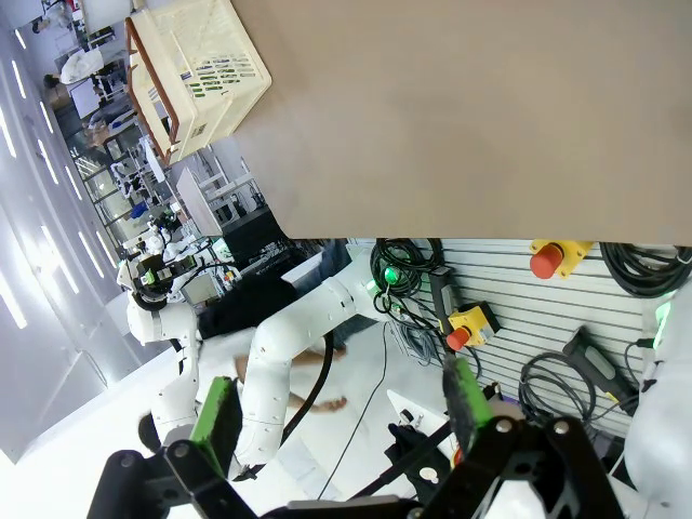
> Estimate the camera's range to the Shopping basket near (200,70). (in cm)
61.0
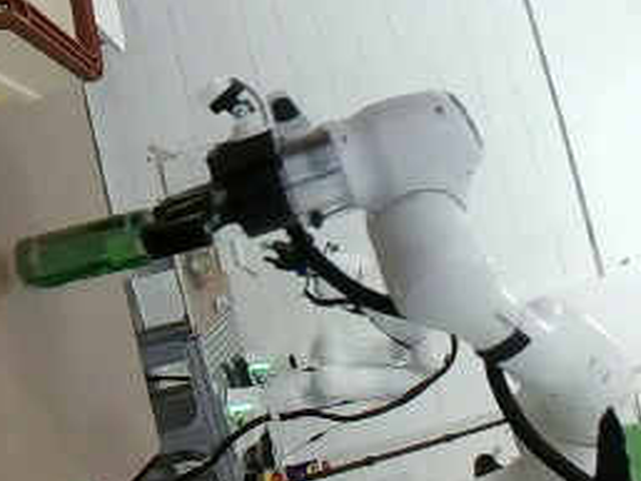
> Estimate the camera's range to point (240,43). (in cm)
429.5
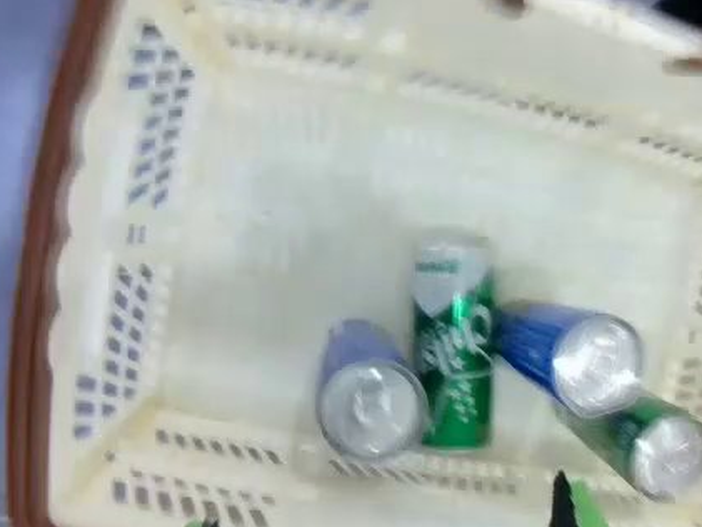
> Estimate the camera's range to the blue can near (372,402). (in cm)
26.7
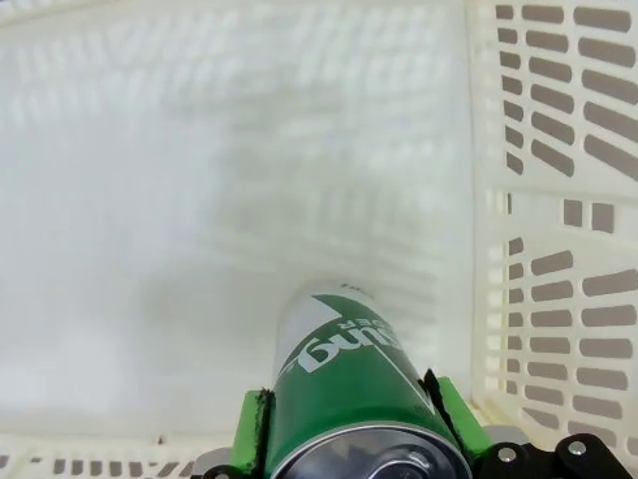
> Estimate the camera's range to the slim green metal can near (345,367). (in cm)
11.8
